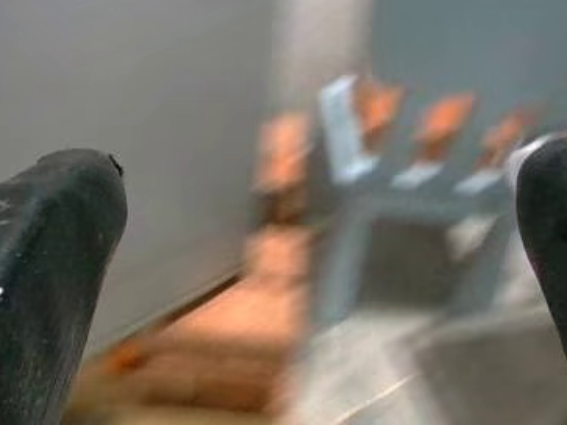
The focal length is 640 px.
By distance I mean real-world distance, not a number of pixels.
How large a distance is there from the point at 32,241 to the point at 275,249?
2.739 ft

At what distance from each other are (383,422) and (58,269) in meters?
0.933

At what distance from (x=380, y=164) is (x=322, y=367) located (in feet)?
1.127

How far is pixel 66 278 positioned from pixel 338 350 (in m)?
0.971

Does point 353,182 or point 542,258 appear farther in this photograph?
point 353,182

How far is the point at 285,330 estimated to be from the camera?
826 millimetres

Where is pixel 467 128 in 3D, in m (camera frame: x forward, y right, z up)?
(0.807, 0.236, 0.107)

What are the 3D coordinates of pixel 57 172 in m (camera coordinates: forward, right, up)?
(0.085, -0.031, 0.005)

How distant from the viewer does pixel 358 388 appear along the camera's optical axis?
97.9cm

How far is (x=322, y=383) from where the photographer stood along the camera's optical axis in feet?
3.216

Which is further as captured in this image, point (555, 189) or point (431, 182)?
point (431, 182)

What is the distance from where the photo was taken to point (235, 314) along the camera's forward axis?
837 millimetres

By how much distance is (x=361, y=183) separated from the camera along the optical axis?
2.879 feet

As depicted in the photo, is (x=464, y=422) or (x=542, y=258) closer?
(x=542, y=258)

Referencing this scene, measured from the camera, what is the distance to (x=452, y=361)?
102.8cm

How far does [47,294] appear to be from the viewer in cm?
7.4

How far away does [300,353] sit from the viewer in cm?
101.1

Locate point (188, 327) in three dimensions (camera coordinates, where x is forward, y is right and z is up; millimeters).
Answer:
(833, -124, -147)

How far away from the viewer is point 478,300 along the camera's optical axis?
3.431 feet

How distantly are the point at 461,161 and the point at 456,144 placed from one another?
0.101 ft

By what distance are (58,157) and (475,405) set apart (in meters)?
0.987
